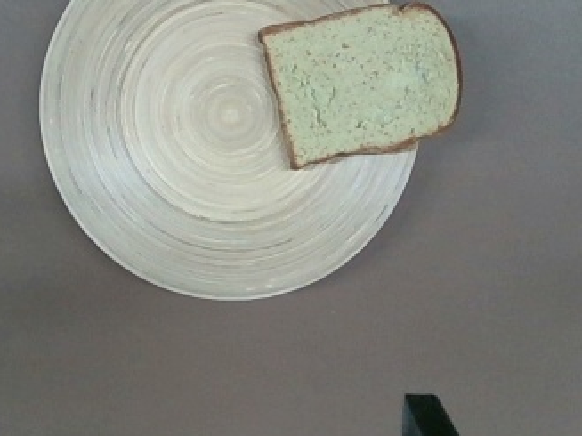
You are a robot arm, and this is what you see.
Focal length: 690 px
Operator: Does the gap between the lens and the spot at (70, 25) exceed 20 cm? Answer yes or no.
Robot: yes
